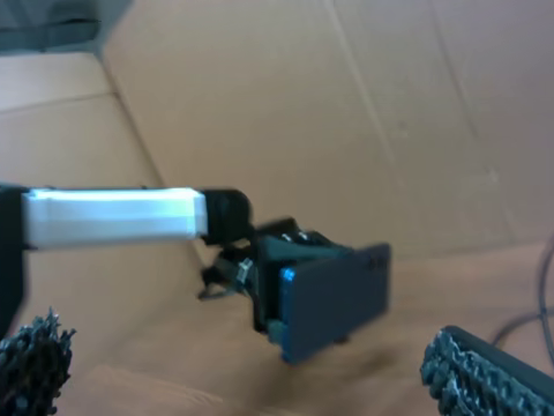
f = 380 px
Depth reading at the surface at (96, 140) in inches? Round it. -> 39
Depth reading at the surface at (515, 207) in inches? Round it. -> 23
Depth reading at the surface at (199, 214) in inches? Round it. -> 17
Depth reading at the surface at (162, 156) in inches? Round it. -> 41
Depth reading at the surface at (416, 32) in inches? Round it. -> 22
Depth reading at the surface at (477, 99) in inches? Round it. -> 22
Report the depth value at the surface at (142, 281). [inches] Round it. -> 40
